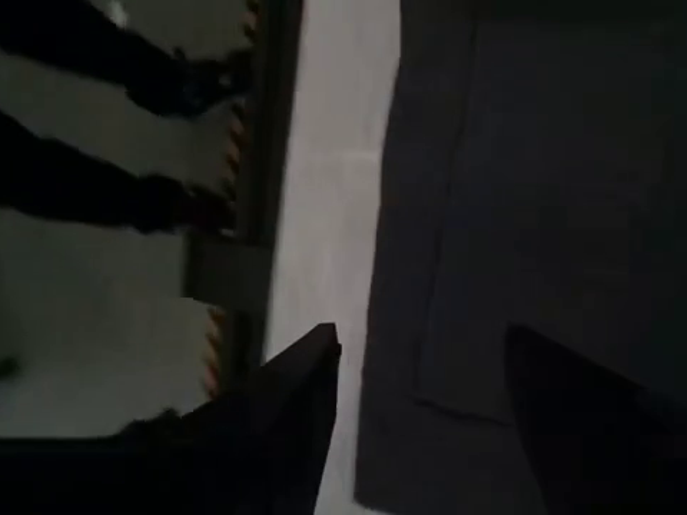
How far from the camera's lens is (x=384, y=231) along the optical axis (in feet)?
0.522

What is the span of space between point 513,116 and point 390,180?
4.4 centimetres

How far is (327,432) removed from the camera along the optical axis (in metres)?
0.090

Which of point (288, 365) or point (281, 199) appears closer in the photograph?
point (288, 365)

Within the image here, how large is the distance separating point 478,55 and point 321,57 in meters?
0.055

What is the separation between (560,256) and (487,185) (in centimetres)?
3.2

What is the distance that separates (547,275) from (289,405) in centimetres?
10.2

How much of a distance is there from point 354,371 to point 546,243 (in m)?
0.079

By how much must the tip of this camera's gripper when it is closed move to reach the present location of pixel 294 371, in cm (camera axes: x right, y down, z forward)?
(-2.7, 0.0, -3.0)

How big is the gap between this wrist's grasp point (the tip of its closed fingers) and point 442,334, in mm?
47

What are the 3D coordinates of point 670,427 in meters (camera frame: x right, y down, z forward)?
(0.043, 0.022, 0.058)

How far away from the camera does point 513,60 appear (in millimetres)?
141

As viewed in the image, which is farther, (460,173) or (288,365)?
(460,173)

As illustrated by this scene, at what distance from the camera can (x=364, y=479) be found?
16.6cm

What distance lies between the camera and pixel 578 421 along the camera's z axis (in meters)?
0.070

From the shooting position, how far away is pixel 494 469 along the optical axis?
0.481 feet

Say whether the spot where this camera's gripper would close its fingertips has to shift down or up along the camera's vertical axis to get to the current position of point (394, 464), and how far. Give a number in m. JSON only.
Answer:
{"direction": "down", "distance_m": 0.053}

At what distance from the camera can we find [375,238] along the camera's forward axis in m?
0.161

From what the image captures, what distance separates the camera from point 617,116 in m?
0.130

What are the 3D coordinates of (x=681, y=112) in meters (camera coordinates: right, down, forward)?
(0.095, -0.041, 0.123)

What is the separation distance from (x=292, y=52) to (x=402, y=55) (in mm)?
42

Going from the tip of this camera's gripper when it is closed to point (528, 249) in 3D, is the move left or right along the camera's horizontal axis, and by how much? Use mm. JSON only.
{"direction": "right", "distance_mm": 39}

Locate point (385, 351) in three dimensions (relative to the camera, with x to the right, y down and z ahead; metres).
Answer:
(0.015, 0.033, 0.161)

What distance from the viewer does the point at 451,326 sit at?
0.495 ft
